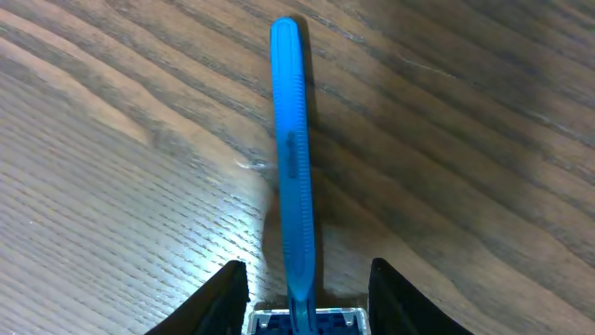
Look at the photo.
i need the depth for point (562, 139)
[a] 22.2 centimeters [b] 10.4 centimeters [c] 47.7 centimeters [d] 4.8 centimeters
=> b
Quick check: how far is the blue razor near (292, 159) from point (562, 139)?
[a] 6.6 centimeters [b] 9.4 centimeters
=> b
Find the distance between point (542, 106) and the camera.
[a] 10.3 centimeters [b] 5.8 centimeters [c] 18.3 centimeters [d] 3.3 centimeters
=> a
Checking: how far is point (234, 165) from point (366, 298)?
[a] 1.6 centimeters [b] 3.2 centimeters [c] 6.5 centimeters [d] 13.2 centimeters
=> c
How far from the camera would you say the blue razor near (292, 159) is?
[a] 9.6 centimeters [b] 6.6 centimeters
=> a
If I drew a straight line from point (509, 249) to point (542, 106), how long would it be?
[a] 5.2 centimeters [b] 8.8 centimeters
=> a
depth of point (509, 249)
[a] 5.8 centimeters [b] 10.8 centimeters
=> b
